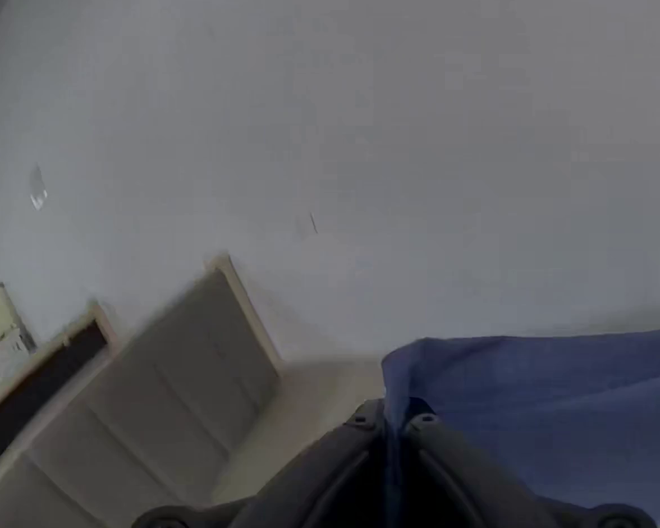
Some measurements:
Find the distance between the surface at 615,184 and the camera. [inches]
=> around 17.1 in
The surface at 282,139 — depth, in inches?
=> around 25.2 in
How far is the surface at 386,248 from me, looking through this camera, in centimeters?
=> around 67.0 cm
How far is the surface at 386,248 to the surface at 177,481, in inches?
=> around 26.0 in
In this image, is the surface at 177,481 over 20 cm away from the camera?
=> yes
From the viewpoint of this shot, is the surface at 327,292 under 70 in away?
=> yes
